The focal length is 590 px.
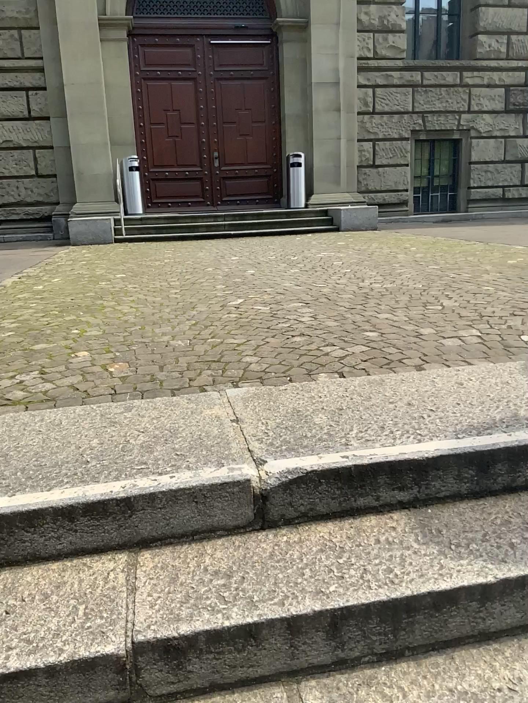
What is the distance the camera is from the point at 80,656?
1124 millimetres

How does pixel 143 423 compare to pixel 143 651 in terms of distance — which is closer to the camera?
pixel 143 651

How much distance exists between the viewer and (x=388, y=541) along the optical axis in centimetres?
144

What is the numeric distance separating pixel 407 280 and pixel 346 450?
9.85ft

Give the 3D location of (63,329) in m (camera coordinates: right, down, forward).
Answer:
(-1.13, -0.08, 3.31)

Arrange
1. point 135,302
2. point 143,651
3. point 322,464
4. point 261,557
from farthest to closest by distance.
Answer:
point 135,302
point 322,464
point 261,557
point 143,651

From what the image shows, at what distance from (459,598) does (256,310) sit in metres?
2.54

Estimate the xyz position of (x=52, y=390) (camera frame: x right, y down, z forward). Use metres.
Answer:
(-0.81, 0.18, 2.26)

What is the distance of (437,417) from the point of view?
6.08 feet

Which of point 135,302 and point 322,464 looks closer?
point 322,464

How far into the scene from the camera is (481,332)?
2840mm

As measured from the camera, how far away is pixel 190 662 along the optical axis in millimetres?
1146

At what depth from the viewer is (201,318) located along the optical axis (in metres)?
3.45

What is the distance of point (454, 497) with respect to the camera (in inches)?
61.8

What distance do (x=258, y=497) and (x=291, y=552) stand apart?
0.15 m

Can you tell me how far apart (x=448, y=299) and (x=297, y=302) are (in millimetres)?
949

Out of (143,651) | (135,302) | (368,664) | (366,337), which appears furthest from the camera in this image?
(135,302)

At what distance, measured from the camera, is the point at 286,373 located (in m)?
2.36

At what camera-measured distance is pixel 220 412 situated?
6.40ft

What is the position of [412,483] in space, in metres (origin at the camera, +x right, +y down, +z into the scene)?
(0.39, 0.37, 1.53)

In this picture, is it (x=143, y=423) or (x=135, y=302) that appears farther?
(x=135, y=302)

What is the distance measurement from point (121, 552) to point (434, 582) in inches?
29.2

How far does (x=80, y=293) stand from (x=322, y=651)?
3771 millimetres
